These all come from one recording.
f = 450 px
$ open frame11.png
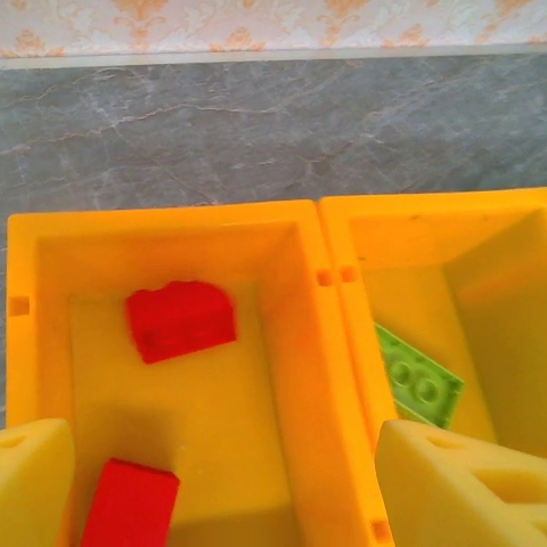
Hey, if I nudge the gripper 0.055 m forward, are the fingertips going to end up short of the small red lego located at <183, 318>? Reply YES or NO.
YES.
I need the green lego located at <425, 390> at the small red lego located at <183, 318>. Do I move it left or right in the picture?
left
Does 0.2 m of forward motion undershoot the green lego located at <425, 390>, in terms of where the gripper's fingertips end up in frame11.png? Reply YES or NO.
NO.
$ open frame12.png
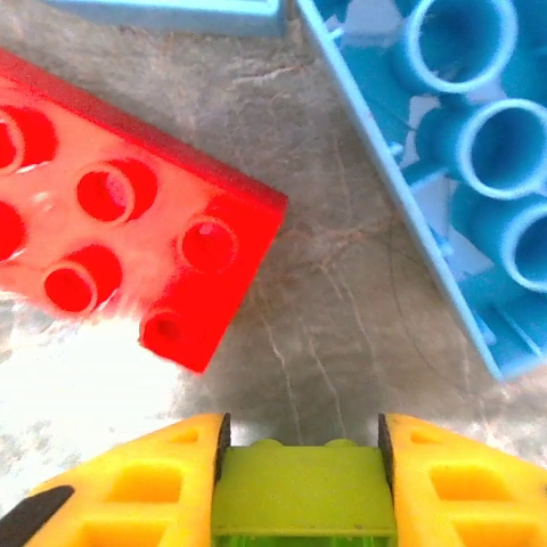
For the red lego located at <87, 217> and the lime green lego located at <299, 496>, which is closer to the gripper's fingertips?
lime green lego
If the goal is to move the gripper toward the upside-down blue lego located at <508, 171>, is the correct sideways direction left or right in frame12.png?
right
